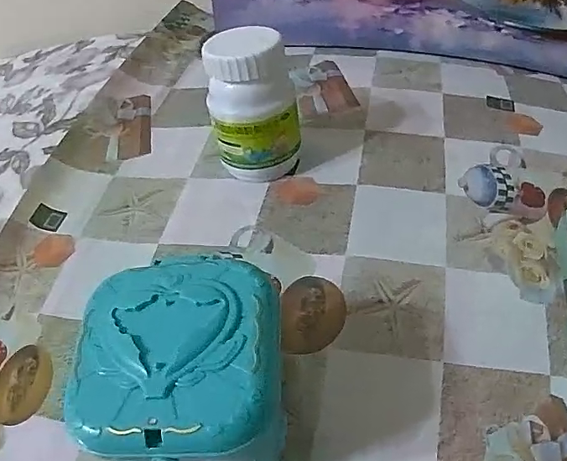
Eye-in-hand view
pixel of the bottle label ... <257, 138>
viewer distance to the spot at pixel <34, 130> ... 48.9cm
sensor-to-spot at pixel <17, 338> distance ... 29.2cm
